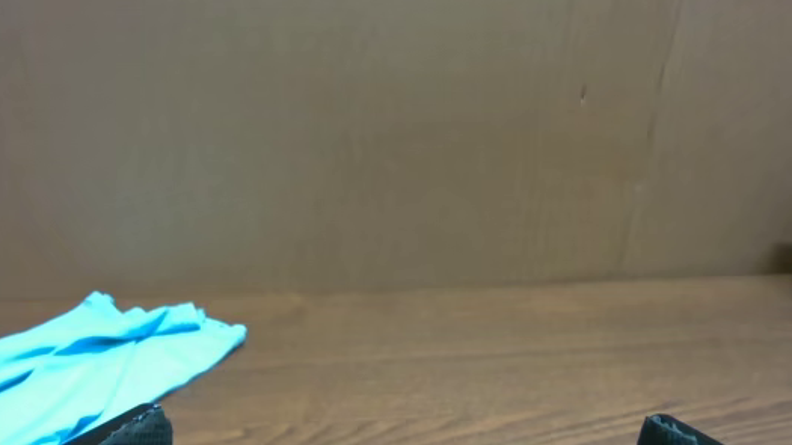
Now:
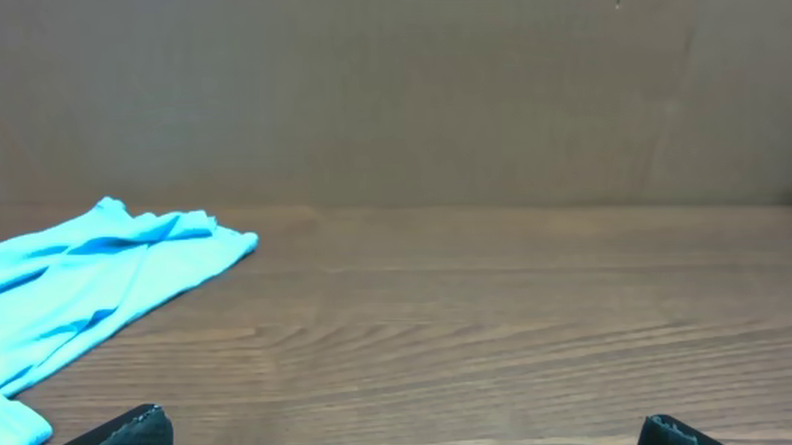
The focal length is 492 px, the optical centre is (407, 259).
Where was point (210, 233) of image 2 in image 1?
[198, 326]
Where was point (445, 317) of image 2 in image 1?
[434, 409]
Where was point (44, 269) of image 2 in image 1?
[28, 372]
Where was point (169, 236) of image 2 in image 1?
[157, 331]
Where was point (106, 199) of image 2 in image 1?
[94, 294]
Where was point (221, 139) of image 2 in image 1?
[210, 232]
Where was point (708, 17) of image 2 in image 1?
[666, 108]
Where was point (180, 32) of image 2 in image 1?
[173, 136]
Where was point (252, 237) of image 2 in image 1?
[241, 329]
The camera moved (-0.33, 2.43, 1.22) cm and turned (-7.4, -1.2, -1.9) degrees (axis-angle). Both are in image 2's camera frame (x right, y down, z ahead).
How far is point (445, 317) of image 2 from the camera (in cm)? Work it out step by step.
Match in image 1: (434, 409)
Lens distortion: small
With the camera's turn undone = (434, 409) rotated by (7.4, 1.2, 1.9) degrees = (440, 343)
Parallax in y = 343 - 317 = 26 px
Pixels from centre = 343 - 259 = 84 px
Depth = (focal length × move down - pixels from centre × move ahead) / parallax = (492 × 2.43 - 84 × 1.22) / 26 = (1195.56 - 102.48) / 26 = 1093.08 / 26 = 42.0 cm
